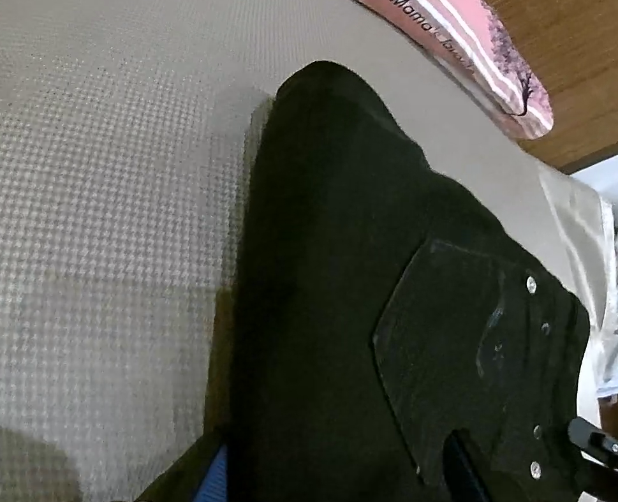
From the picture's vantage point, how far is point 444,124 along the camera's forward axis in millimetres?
369

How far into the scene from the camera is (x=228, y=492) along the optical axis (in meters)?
0.101

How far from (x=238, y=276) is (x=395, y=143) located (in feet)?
0.292

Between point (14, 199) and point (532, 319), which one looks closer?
point (14, 199)

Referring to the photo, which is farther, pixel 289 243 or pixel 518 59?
pixel 518 59

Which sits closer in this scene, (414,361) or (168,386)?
(168,386)

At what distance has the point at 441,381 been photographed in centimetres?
14.7

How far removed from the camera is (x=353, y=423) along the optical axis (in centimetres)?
11.8

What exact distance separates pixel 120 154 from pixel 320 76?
0.283ft

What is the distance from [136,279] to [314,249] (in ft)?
0.197

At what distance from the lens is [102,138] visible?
5.15 inches

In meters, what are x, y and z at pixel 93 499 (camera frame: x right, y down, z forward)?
(-0.065, 0.067, 0.083)

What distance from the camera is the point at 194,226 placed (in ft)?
0.471

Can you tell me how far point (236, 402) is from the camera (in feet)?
0.362

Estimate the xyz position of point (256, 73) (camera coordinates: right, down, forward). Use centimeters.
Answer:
(-3.0, -10.0, 20.3)

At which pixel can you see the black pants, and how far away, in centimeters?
(339,346), 12.4 centimeters

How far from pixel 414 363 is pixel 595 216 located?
0.973m

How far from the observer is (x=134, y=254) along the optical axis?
12.4cm
